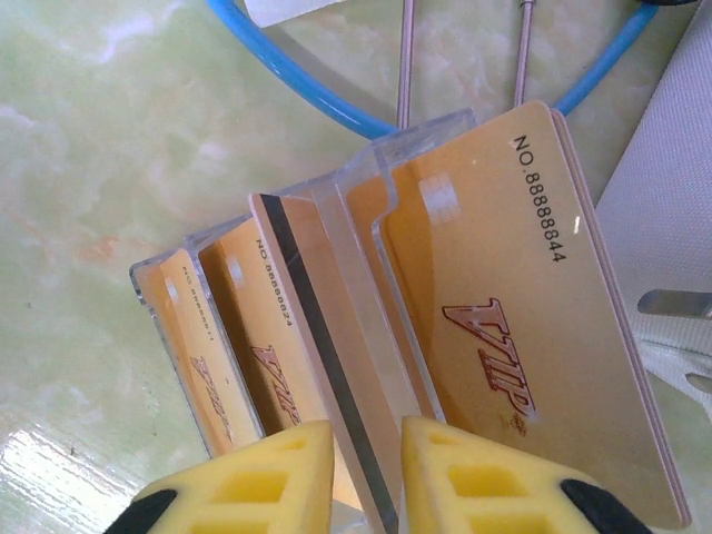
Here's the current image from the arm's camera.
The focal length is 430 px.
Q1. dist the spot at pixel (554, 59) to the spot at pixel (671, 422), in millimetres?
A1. 186 mm.

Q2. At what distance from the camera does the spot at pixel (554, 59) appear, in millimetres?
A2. 201 mm.

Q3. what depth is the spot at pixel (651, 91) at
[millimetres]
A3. 208 mm.

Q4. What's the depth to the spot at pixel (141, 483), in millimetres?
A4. 173 mm.

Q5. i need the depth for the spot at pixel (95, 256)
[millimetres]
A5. 170 mm.

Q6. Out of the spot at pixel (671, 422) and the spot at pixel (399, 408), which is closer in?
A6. The spot at pixel (399, 408).

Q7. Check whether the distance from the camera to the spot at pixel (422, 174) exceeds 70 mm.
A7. Yes.

